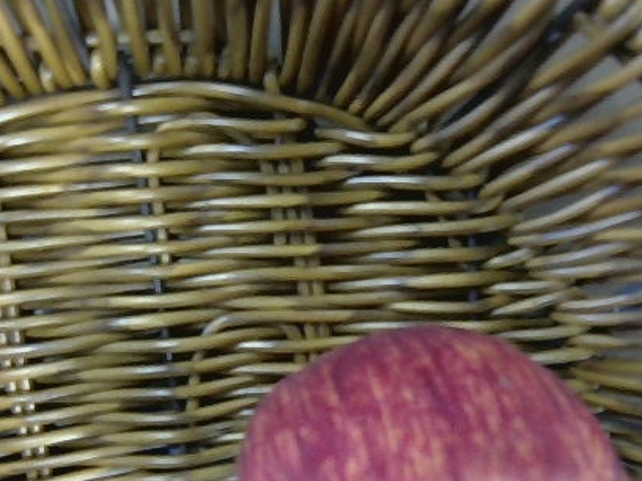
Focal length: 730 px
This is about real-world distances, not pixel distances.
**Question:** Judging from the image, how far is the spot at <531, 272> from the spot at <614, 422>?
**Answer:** about 4.0 centimetres

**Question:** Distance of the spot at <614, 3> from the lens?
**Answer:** about 11.1 centimetres

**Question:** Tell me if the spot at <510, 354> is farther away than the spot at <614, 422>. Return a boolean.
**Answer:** false

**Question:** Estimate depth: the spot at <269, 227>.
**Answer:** about 14.9 centimetres

